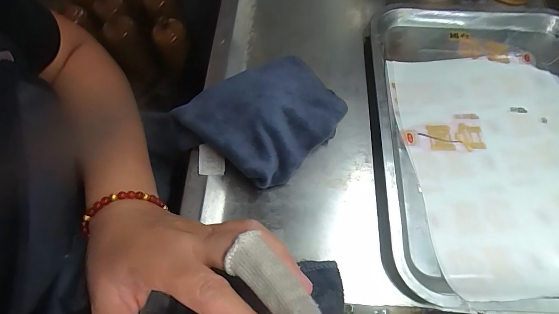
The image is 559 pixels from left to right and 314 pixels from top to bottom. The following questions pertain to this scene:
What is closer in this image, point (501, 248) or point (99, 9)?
point (501, 248)

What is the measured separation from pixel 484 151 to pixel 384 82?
0.133 m

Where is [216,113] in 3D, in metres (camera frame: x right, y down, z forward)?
(-0.064, -0.044, 0.313)

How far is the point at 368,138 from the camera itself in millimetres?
343

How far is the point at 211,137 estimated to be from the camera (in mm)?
303

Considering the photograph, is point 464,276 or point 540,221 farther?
point 540,221

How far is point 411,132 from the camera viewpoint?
1.127 feet

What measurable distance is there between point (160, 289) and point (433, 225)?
25.7 centimetres

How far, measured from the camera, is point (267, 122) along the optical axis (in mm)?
293

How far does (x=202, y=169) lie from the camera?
320 millimetres

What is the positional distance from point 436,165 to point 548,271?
0.436 ft

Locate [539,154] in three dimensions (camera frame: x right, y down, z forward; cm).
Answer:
(28.4, -0.3, 33.7)

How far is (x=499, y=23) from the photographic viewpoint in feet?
1.341

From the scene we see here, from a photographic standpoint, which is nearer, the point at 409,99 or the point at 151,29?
the point at 409,99

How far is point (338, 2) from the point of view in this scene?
1.446 ft

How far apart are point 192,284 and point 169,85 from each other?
757mm

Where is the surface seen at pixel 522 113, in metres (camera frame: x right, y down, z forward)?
(0.282, -0.051, 0.356)

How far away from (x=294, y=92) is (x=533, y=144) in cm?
27.2

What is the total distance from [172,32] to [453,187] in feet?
2.236

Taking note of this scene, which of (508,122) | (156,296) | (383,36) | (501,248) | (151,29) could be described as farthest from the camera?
(151,29)

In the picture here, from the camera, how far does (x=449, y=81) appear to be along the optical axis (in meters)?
0.375

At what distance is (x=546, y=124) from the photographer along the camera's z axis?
0.350m

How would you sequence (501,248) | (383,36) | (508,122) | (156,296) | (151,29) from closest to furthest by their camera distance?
(156,296) → (501,248) → (508,122) → (383,36) → (151,29)
